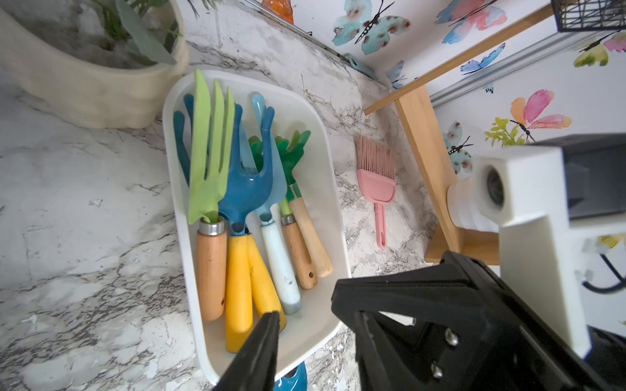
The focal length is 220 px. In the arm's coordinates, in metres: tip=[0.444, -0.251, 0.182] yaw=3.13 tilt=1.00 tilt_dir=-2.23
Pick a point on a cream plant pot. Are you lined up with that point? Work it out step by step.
Cream plant pot: at (101, 96)
Going straight down, the gripper lands at: (217, 295)
Offset right in the image ≈ -0.091 m
Offset up in the image ≈ 0.119 m
Image right, in the arm's axes = (cos(yaw), sin(yaw)) = (cos(3.13), sin(3.13)) = (-1.000, 0.012)
Image up, in the arm's axes = (-sin(yaw), cos(yaw)) = (-0.012, -1.000)
Move = offset right × image right + offset up × image up = -0.091 × (-1.000, 0.012) + 0.119 × (-0.012, -1.000) = (0.090, -0.120) m
Target = tip + move = (0.444, -0.251) + (0.090, -0.120) = (0.534, -0.371) m
Length of the move = √(0.090² + (-0.120)²) = 0.150 m
Lined up (within 0.02 m)? 0.150 ≥ 0.02, so no
